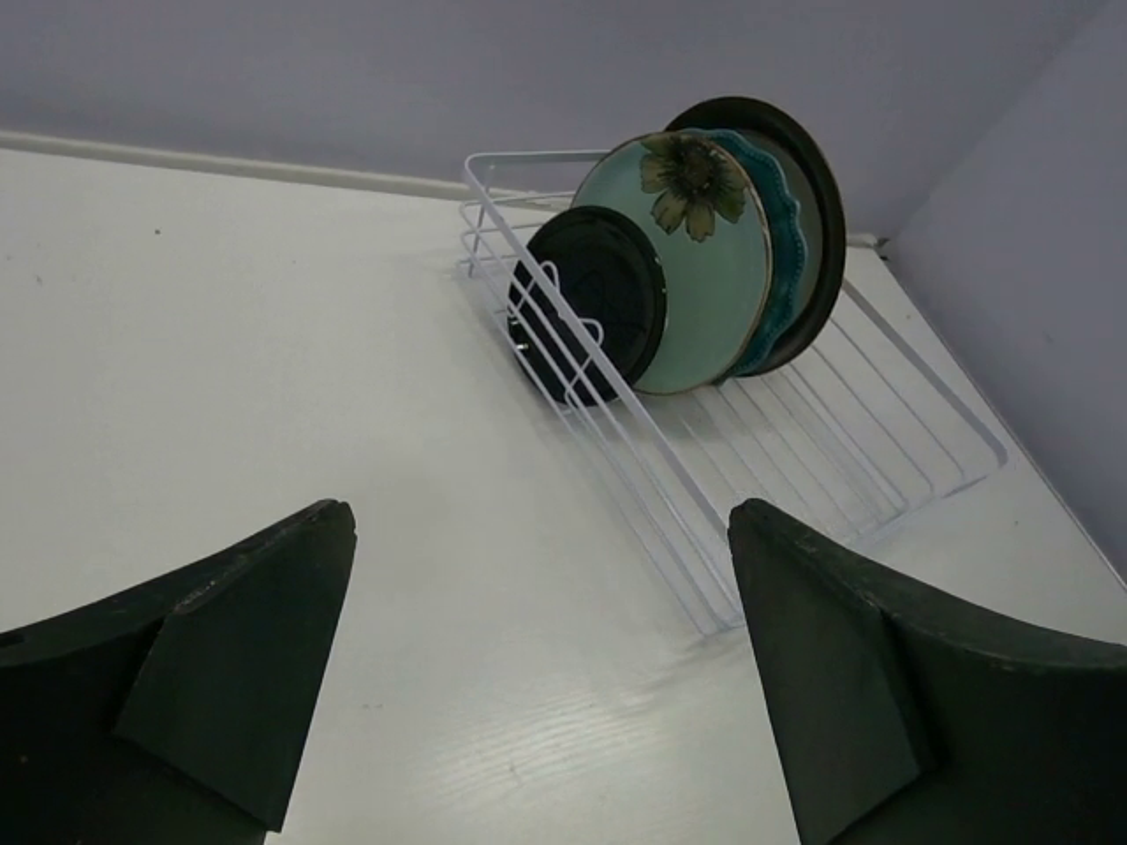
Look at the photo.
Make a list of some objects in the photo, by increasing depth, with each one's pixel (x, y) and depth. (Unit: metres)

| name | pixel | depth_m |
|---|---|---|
| teal scalloped plate | [789, 249] | 0.478 |
| green floral plate | [698, 208] | 0.503 |
| small black plate | [610, 273] | 0.506 |
| small black plate | [736, 113] | 0.507 |
| white wire dish rack | [856, 435] | 0.679 |

